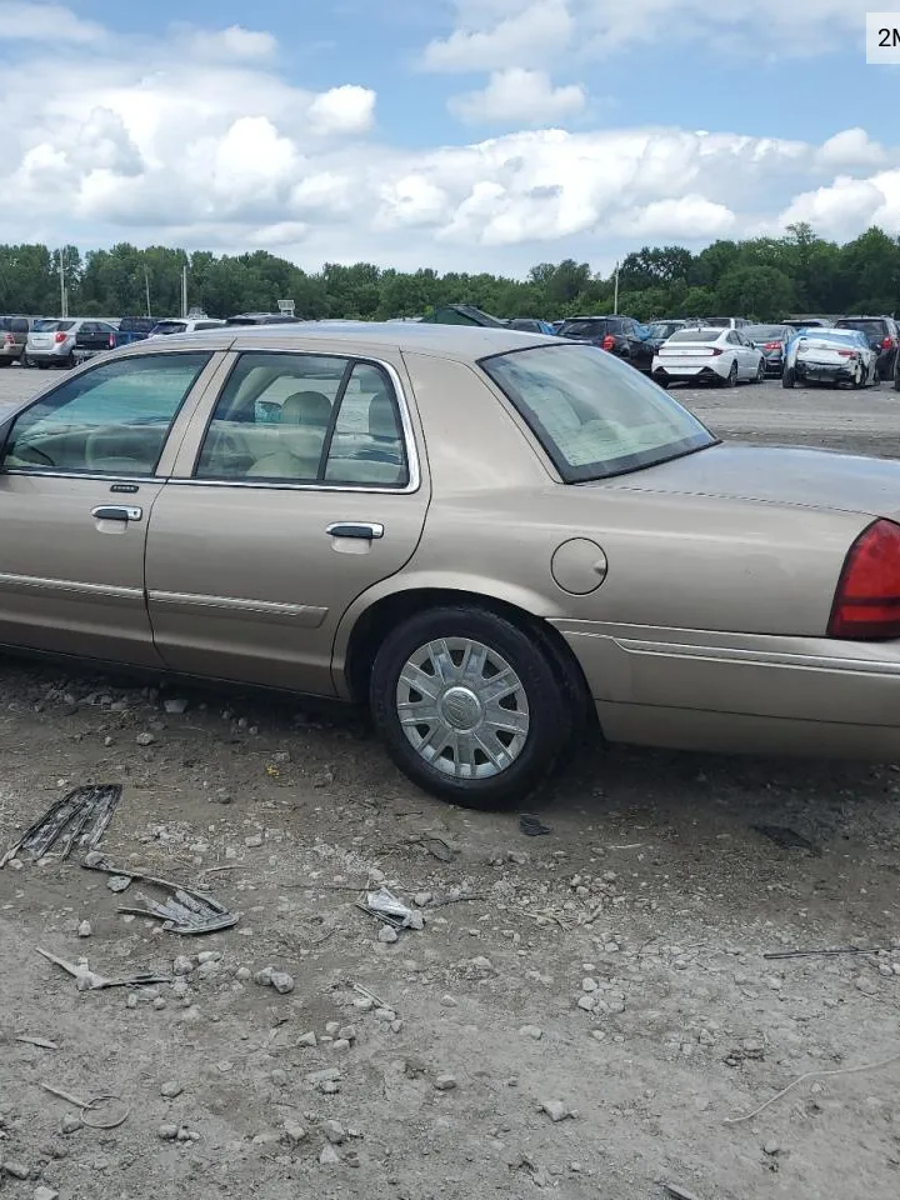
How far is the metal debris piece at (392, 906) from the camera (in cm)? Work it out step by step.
Edges: (366, 892), (421, 928)
Actual span ≈ 18.8 cm
Apparent span = √((421 - 366)² + (928 - 892)²) = 66 px
Focal length ≈ 1330 px
Depth = focal length · actual span / apparent span = 1330 · 18.8 / 66 = 378.8 cm
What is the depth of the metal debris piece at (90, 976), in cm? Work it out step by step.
Edges: (36, 950), (173, 978)
Actual span ≈ 36.1 cm
Apparent span = √((173 - 36)² + (978 - 950)²) = 140 px
Depth = focal length · actual span / apparent span = 1330 · 36.1 / 140 = 342.9 cm
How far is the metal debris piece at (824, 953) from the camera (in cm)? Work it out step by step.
Edges: (761, 956), (888, 950)
Actual span ≈ 34.0 cm
Apparent span = √((888 - 761)² + (956 - 950)²) = 127 px
Depth = focal length · actual span / apparent span = 1330 · 34.0 / 127 = 356.1 cm
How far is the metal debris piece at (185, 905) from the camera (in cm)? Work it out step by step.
Edges: (138, 883), (238, 921)
Actual span ≈ 30.4 cm
Apparent span = √((238 - 138)² + (921 - 883)²) = 107 px
Depth = focal length · actual span / apparent span = 1330 · 30.4 / 107 = 377.9 cm
